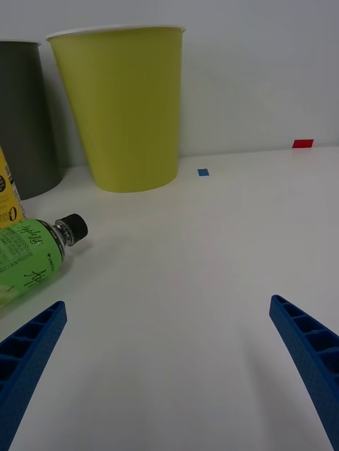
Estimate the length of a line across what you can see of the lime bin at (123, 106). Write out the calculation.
True size ≈ 23.0 cm
Edge pixels: (115, 27), (115, 192)
Apparent size = 192 − 27 = 165 px
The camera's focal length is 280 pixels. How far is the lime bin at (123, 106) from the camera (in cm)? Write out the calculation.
Distance = focal length × true size ÷ apparent size = 280 × 23.0 ÷ 165 = 39.0 cm
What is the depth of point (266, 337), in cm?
21.2
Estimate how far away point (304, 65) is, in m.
0.53
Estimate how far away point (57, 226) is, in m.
0.29
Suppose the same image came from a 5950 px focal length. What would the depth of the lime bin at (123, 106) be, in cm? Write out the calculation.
Distance = focal length × true size ÷ apparent size = 5950 × 23.0 ÷ 165 = 829.4 cm
